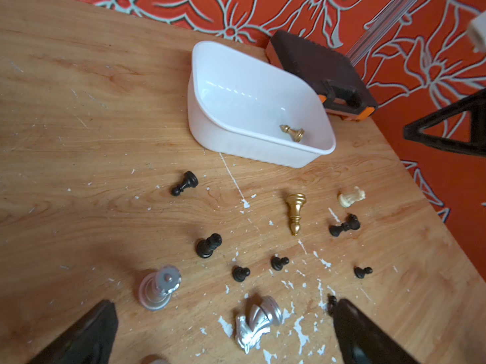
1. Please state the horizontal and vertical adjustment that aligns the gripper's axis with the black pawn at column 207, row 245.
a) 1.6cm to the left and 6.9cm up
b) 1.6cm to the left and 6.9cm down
b) 1.6cm to the left and 6.9cm down
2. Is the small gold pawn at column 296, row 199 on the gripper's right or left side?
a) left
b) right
b) right
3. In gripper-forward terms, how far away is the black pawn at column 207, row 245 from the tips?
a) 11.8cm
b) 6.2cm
a) 11.8cm
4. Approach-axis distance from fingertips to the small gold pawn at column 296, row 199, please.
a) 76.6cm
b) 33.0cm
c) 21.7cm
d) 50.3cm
c) 21.7cm
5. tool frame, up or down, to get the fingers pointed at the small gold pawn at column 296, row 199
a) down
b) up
a) down
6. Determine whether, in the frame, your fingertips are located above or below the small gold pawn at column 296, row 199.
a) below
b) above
a) below
